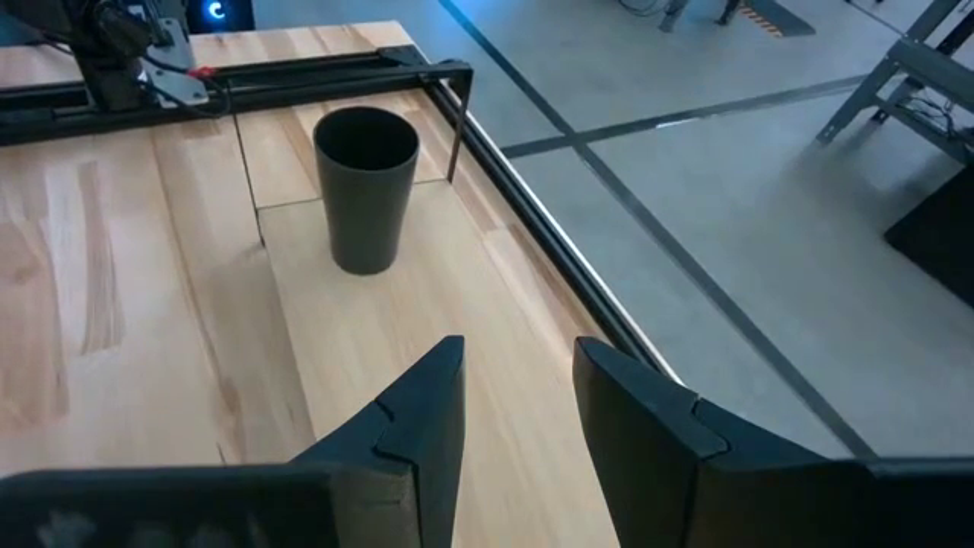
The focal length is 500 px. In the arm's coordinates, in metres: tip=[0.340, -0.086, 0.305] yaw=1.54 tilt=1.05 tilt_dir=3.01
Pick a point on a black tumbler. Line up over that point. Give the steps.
Black tumbler: at (367, 142)
Where the gripper would land: below the image
Gap right in the image ≈ -0.079 m
Gap up in the image ≈ 0.279 m
Image right, in the arm's axes = (cos(yaw), sin(yaw)) = (cos(1.54), sin(1.54)) = (0.031, 1.000)
Image up, in the arm's axes = (-sin(yaw), cos(yaw)) = (-1.000, 0.031)
Move = gap right · image right + gap up · image up = -0.079 · (0.031, 1.000) + 0.279 · (-1.000, 0.031) = (-0.281, -0.070) m
New position = tip + move = (0.340, -0.086) + (-0.281, -0.070) = (0.059, -0.156) m
Distance to move = √((-0.281)² + (-0.070)²) = 0.290 m
Lined up to begin with (within 0.02 m)? 0.290 ≥ 0.02, so no
